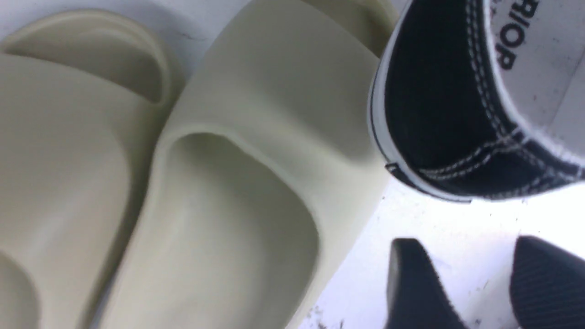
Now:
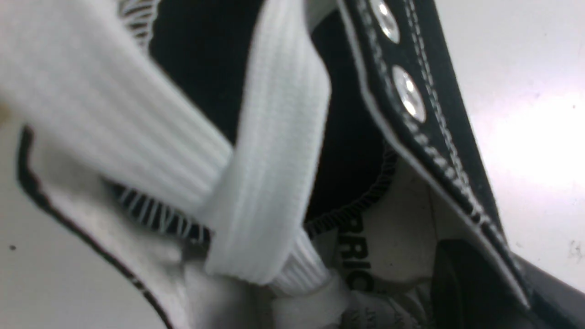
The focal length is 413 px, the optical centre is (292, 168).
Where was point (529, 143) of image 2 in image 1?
out of view
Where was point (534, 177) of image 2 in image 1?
out of view
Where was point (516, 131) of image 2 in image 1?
out of view
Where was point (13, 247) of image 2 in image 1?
out of view
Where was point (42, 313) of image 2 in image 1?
out of view
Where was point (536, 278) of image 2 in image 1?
on the gripper
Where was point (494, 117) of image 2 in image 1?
out of view
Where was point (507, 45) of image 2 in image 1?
out of view
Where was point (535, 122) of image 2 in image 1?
out of view
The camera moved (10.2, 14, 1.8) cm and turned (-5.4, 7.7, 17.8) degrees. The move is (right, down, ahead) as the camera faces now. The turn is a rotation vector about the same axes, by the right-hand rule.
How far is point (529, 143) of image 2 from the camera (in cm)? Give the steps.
Same point in image 1: out of view, so can't triangulate
Depth by eye ≈ 26.0 cm
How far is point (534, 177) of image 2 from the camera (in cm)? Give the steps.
Same point in image 1: out of view, so can't triangulate
Depth by eye ≈ 26.0 cm
